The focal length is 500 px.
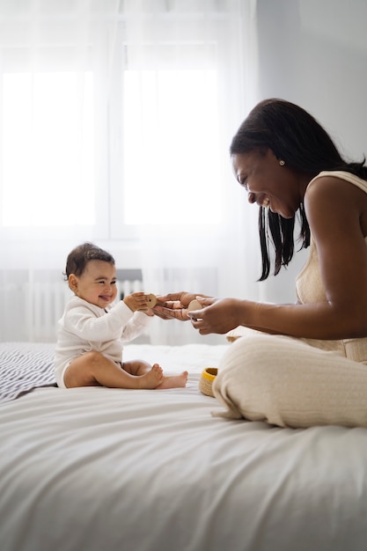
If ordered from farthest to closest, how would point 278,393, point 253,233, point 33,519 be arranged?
point 253,233 > point 278,393 > point 33,519

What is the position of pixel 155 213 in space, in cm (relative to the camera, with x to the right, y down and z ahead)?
(-18, -39, 314)

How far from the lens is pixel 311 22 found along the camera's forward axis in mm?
3240

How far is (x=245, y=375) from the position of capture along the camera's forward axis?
2.87 ft

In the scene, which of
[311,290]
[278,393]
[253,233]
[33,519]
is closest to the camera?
[33,519]

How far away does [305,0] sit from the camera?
10.6 ft

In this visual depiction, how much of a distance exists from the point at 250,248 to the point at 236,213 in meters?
0.24

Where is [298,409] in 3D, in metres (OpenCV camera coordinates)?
(0.20, 0.23, 0.86)

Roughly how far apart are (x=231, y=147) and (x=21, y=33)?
2557 millimetres

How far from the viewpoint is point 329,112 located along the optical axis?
322cm

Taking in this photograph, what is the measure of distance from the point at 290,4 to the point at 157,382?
292 cm

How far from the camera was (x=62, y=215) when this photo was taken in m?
3.21

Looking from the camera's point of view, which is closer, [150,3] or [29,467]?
[29,467]

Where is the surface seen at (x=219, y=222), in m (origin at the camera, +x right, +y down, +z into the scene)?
(0.23, -0.34, 3.18)

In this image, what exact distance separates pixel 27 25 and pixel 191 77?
3.67 feet

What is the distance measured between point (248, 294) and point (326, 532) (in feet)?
8.13

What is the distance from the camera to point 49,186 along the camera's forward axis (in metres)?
3.21

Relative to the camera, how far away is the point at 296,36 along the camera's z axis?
325 centimetres

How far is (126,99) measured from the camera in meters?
3.25

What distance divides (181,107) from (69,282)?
196 centimetres

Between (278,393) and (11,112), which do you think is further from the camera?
(11,112)

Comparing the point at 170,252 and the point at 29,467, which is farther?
the point at 170,252

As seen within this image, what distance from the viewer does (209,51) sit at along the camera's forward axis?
3150 mm
